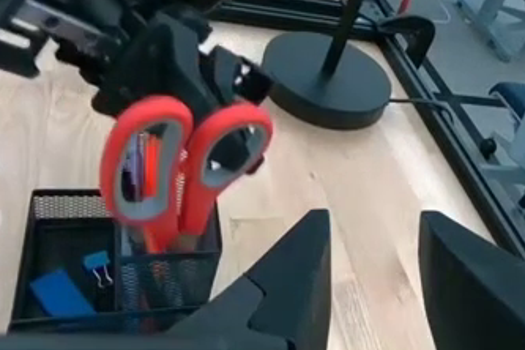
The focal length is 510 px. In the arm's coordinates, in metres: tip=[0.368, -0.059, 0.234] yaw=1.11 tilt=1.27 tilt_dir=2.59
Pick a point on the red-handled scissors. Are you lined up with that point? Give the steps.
Red-handled scissors: at (182, 164)
Where the gripper would land if lowered vertically: below the picture
Error right in the picture ≈ -0.052 m
Error up in the picture ≈ 0.112 m
Picture right, in the arm's axes = (cos(yaw), sin(yaw)) = (cos(1.11), sin(1.11)) = (0.445, 0.896)
Picture up, in the arm's axes = (-sin(yaw), cos(yaw)) = (-0.896, 0.445)
Move = error right × picture right + error up × picture up = -0.052 × (0.445, 0.896) + 0.112 × (-0.896, 0.445) = (-0.123, 0.003) m
Goal = tip + move = (0.368, -0.059) + (-0.123, 0.003) = (0.245, -0.056) m
Distance to move = √((-0.123)² + 0.003²) = 0.123 m
Lined up (within 0.02 m)? 0.123 ≥ 0.02, so no
